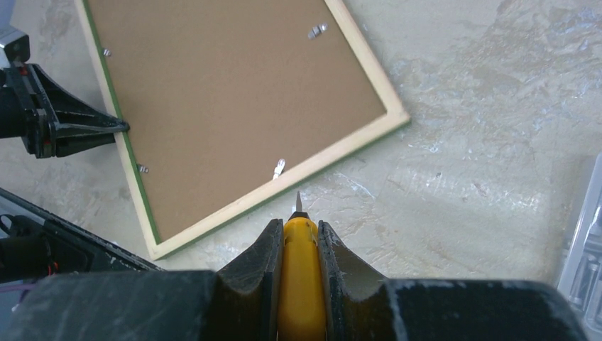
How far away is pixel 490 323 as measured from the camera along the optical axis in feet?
0.101

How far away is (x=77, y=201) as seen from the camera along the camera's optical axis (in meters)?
0.458

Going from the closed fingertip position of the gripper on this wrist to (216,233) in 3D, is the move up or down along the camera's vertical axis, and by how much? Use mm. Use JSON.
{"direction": "down", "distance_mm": 43}

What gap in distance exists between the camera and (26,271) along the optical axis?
431mm

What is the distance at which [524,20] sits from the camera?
0.262m

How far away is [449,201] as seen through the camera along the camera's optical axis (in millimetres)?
273

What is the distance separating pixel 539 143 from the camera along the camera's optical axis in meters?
0.251

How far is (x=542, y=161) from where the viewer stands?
249 mm

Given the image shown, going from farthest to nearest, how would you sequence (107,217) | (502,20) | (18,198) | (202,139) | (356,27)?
1. (18,198)
2. (107,217)
3. (202,139)
4. (356,27)
5. (502,20)

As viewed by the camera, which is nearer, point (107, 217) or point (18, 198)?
point (107, 217)

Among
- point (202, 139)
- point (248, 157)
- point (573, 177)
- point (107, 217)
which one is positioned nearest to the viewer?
point (573, 177)

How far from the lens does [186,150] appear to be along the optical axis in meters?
0.375

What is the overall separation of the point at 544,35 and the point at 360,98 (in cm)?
15.9

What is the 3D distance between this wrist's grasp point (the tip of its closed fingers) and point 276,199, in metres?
0.190

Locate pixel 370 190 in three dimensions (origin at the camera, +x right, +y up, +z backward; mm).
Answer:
(61, -15, -299)

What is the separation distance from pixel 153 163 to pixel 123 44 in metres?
0.189

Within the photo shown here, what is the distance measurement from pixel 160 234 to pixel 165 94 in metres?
0.177

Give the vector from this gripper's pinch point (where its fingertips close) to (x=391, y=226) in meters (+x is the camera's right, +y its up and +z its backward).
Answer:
(0.082, -0.022, -0.142)

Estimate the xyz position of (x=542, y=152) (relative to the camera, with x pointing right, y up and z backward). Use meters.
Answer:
(0.193, 0.018, -0.250)

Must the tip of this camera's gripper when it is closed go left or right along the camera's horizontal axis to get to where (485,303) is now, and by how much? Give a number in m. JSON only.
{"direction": "right", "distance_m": 0.021}

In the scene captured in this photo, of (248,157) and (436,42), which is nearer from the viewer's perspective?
(436,42)

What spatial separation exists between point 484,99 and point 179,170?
0.335 m

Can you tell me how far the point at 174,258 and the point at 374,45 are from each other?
1.115ft

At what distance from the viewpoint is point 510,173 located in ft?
0.844

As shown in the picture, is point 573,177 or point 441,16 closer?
point 573,177

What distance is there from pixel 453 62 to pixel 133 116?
15.44 inches

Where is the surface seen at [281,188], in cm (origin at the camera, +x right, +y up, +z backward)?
(-2.7, -1.4, -32.5)
